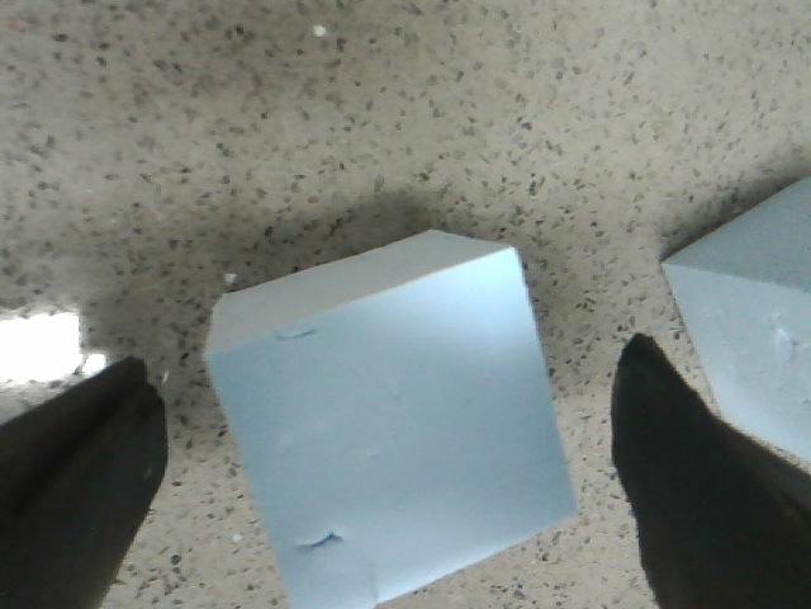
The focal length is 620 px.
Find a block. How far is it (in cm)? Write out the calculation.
Pixel: (378, 374)
Edge pixels: (246, 467), (544, 374)
Apparent size = √((544 − 246)² + (467 − 374)²) = 312 px
True size ≈ 5.9 cm
Depth = focal length × true size ÷ apparent size = 620 × 5.9 ÷ 312 = 11.7 cm
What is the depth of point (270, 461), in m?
0.112
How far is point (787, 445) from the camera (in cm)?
18.2
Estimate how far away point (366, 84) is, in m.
0.166
